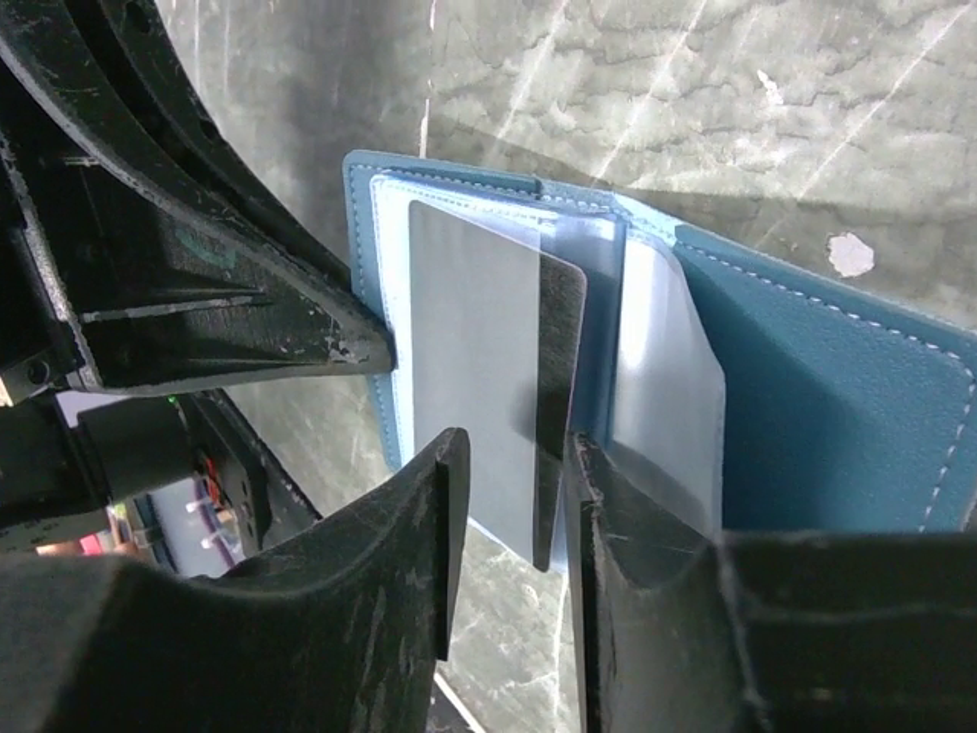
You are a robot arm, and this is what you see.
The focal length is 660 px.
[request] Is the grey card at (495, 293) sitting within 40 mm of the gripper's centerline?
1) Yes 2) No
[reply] 1
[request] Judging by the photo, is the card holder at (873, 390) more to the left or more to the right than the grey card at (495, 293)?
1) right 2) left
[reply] 1
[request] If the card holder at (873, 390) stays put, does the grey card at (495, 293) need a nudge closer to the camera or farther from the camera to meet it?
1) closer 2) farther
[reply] 1
